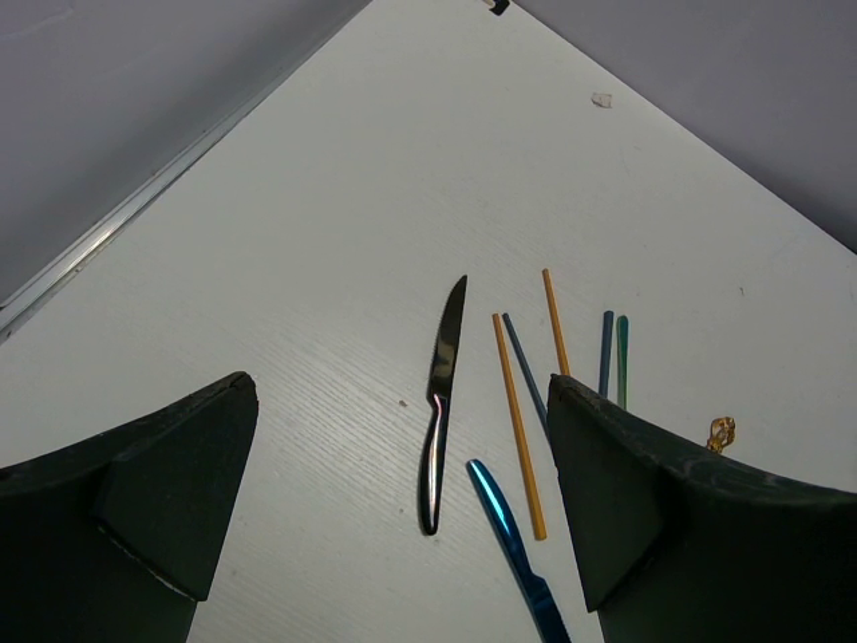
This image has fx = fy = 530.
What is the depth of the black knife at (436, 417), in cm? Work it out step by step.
Real span ~ 19.9 cm
Opposite edges: (424, 530), (452, 288)
Span in pixels = sqrt((452 - 424)**2 + (530 - 288)**2) = 244 px
Depth = focal length * real span / span in pixels = 530 * 19.9 / 244 = 43.2 cm
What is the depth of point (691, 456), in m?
0.086
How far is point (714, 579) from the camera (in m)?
0.064
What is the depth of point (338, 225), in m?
0.452
